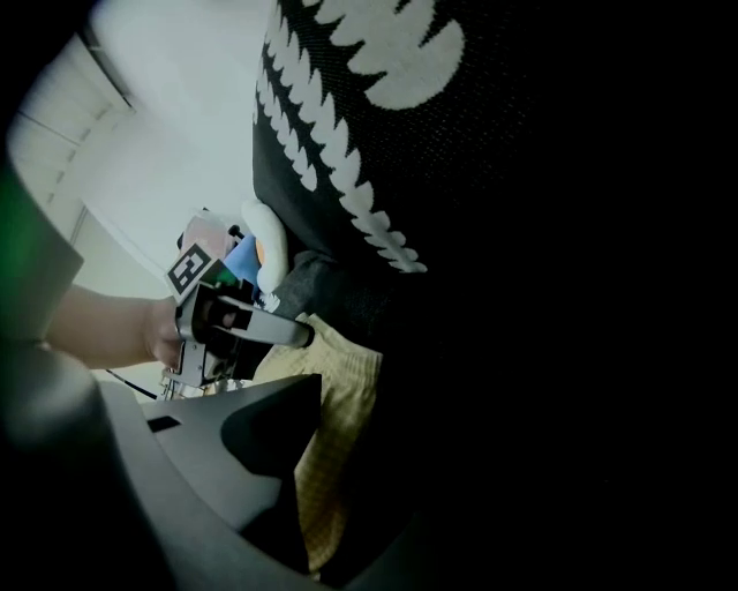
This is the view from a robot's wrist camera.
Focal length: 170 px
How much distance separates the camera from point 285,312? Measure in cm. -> The depth is 33.6 cm.
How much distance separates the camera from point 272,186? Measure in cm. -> The depth is 26.4 cm.
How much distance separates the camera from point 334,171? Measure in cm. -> The depth is 10.8 cm.
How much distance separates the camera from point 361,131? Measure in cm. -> The depth is 6.9 cm.
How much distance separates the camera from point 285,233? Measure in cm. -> The depth is 39.7 cm.
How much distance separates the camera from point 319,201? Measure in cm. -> The depth is 16.4 cm.
